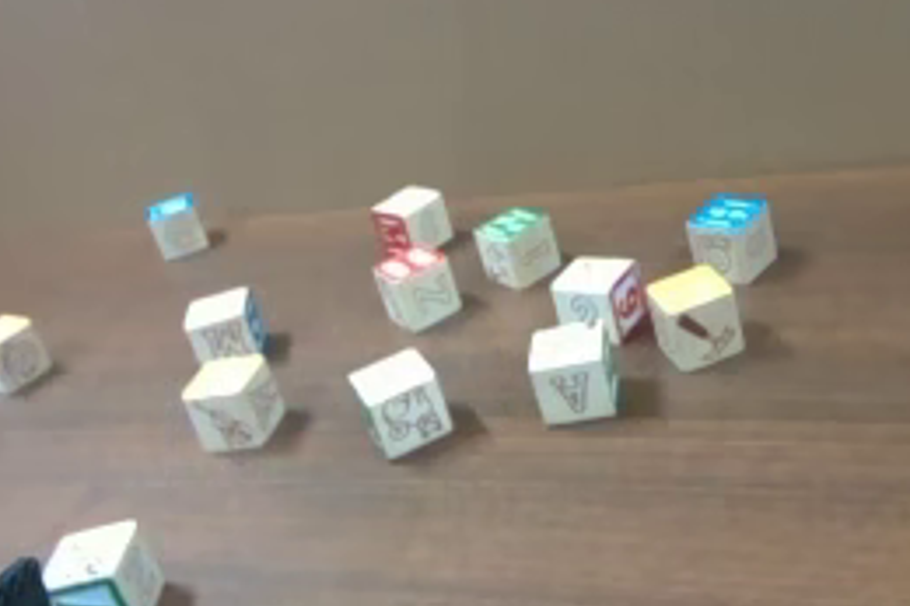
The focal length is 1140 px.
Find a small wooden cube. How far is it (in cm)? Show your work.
Position in the image: (397, 390)
Endpoints: (385, 362), (421, 446)
Apparent size = sqrt((421 - 385)^2 + (446 - 362)^2) = 91 px
Physical size: about 3.7 cm
Distance = focal length * physical size / apparent size = 1140 * 3.7 / 91 = 46.4 cm
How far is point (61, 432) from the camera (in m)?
0.547
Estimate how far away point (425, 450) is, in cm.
46.2
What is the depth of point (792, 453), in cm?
40.7
